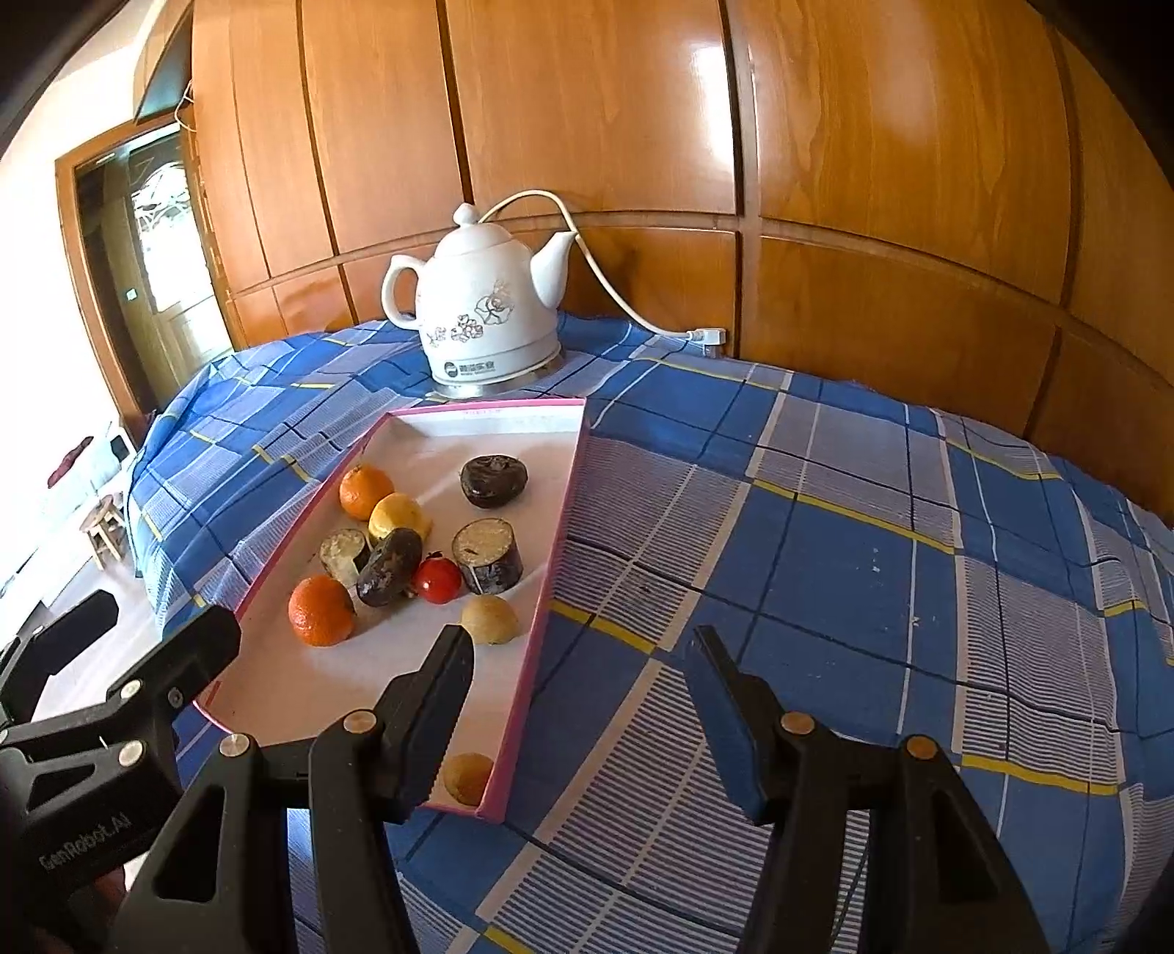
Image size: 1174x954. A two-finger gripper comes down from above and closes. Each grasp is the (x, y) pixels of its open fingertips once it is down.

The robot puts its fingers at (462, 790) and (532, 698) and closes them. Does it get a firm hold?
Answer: No

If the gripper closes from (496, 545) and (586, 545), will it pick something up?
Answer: No

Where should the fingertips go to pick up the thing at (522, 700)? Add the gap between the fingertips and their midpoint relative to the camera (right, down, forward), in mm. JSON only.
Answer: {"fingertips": [[517, 642], [569, 650]], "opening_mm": 26, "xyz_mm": [-17, 65, 213]}

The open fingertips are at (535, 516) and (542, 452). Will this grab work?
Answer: No

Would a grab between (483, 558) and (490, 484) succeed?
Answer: No

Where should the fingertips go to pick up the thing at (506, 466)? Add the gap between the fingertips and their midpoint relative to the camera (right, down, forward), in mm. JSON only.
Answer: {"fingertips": [[435, 495], [558, 497]], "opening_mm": 89, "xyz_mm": [-57, -11, 305]}

